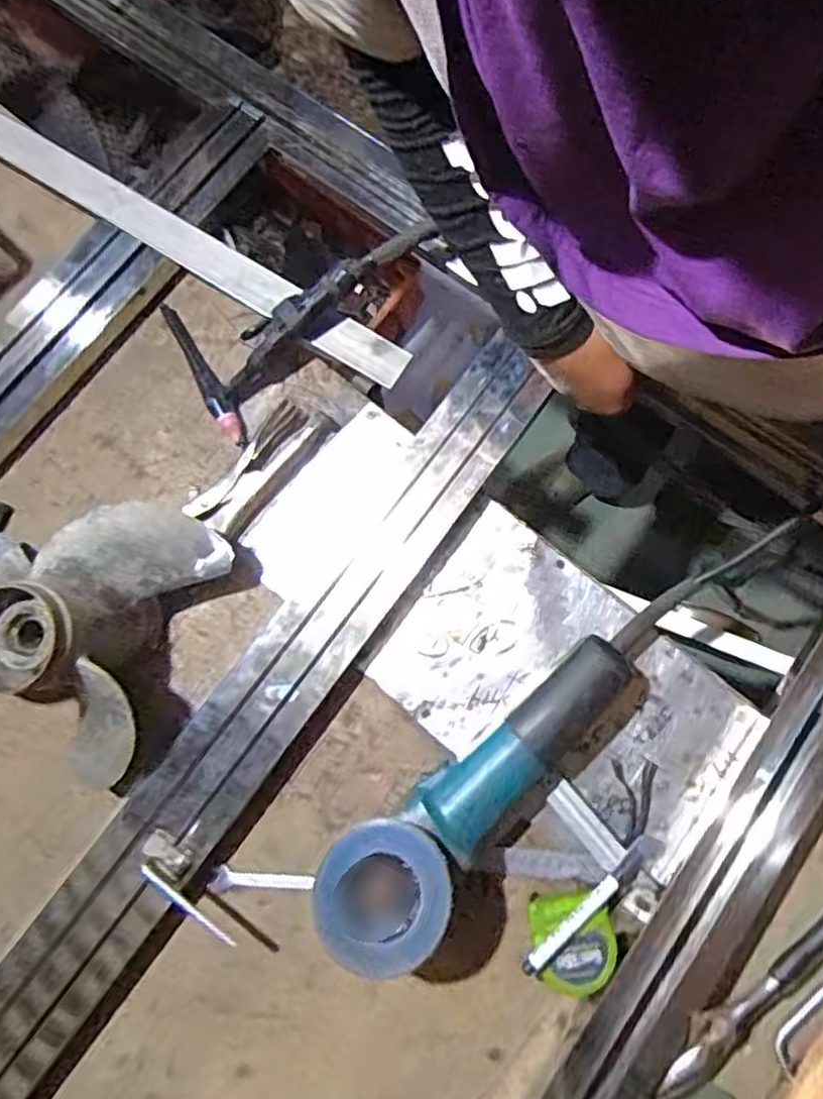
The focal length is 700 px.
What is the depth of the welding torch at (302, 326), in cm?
65.1
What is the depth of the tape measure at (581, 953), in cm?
53.9
